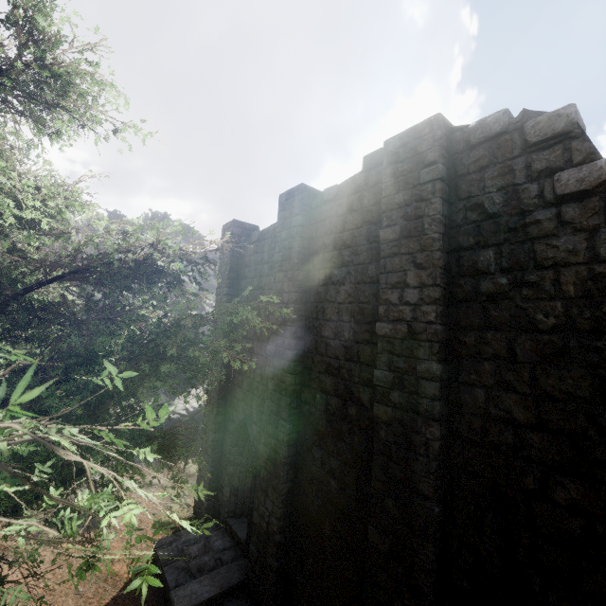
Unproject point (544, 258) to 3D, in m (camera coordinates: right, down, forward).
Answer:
(3.62, -0.67, 4.54)

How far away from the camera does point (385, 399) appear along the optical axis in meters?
5.99

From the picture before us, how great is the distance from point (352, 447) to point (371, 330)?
2.74m

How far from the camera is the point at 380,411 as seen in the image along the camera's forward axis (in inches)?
238

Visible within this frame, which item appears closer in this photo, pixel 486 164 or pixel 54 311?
pixel 54 311

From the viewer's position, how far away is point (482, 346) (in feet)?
16.7

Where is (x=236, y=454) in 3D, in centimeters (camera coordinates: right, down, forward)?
(-258, 587, 1170)

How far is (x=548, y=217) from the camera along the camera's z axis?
4555 millimetres

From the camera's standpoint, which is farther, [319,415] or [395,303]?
[319,415]

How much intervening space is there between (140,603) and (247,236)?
42.0 ft

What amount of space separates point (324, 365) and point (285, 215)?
4.87m

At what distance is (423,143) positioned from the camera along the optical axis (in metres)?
5.92

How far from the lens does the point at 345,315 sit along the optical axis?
7660 millimetres

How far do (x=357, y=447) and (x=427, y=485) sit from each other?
6.40 feet

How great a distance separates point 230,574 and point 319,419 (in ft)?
20.0

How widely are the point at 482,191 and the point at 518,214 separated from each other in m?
0.78

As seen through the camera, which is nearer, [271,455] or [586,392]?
[586,392]

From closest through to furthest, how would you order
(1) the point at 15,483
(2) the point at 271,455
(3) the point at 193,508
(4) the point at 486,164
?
(1) the point at 15,483, (4) the point at 486,164, (2) the point at 271,455, (3) the point at 193,508

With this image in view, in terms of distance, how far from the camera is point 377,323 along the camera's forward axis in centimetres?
632

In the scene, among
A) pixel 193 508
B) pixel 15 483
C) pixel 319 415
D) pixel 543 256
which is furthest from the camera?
pixel 193 508

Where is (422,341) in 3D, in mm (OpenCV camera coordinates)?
(2176, 697, 5504)

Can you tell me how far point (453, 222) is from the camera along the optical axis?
5.70 meters

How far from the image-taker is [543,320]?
4469 millimetres
